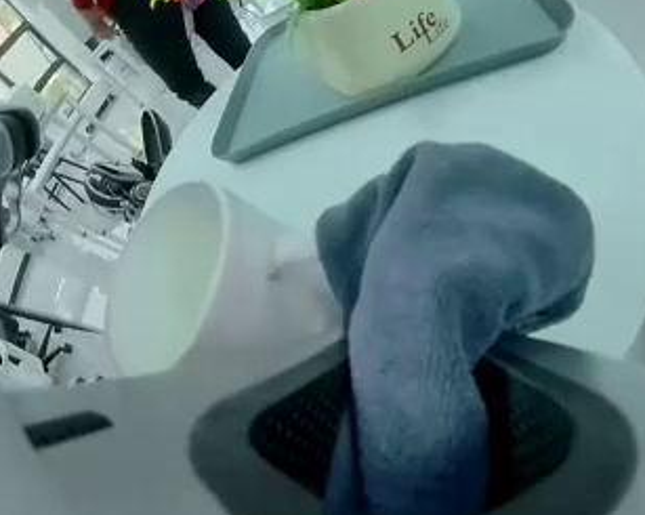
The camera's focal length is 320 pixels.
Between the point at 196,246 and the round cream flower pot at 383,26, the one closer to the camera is the point at 196,246.
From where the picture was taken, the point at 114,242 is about 1.984 m away.
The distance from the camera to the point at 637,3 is 0.571 m.
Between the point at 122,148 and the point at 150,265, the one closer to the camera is the point at 150,265.
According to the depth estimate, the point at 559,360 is 0.067 m from the camera.
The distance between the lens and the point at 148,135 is 1.710 m.
